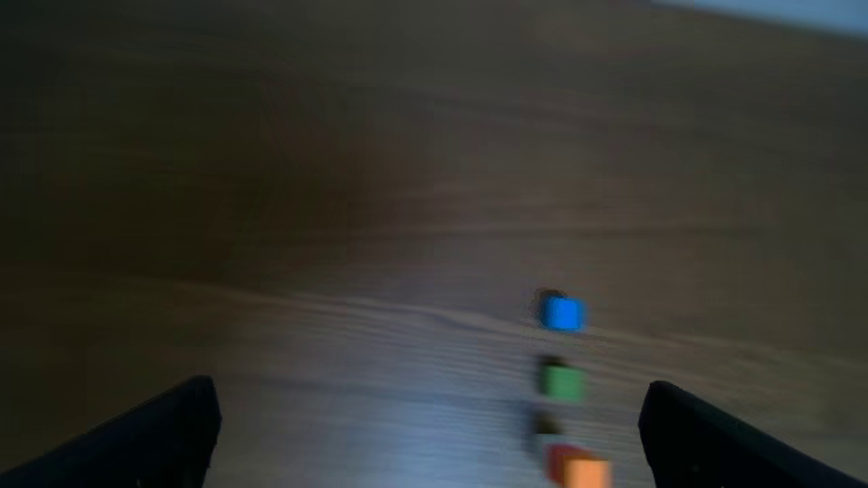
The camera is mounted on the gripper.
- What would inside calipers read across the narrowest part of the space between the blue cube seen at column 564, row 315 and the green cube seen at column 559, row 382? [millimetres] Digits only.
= 32
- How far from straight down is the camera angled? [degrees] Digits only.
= 15
